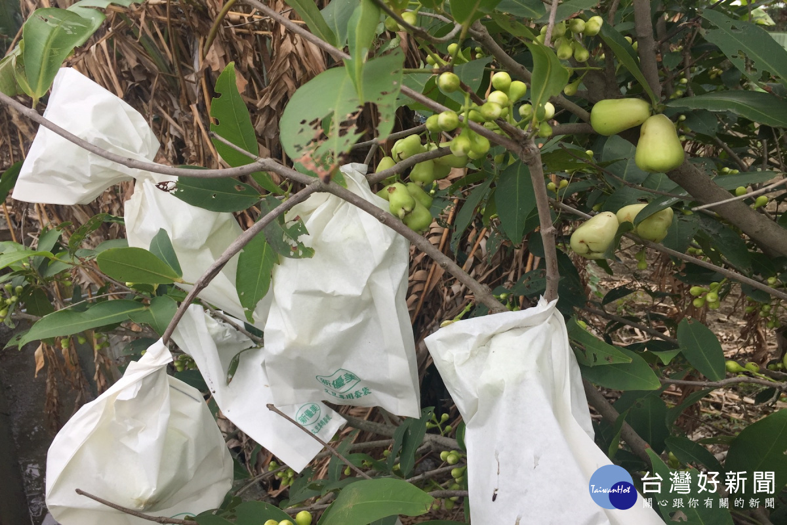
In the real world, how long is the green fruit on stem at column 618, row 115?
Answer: 6.3 cm
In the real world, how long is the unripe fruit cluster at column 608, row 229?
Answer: 11.8 cm
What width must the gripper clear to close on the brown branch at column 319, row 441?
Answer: 0.5 cm
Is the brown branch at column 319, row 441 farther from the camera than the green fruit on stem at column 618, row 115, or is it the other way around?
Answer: The brown branch
